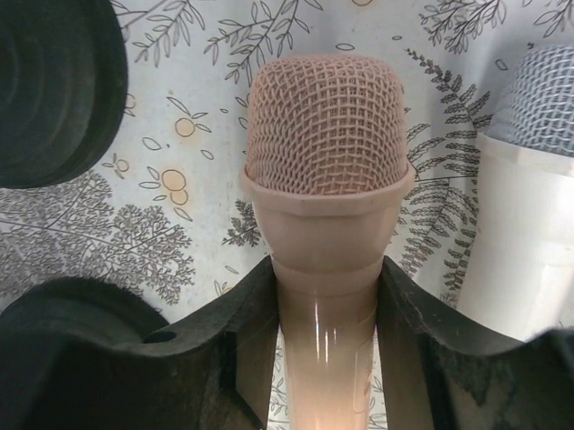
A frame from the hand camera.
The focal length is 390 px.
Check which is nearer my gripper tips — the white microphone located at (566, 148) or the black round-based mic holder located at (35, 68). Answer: white microphone
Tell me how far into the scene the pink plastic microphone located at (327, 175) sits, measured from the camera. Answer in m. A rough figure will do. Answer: 0.10
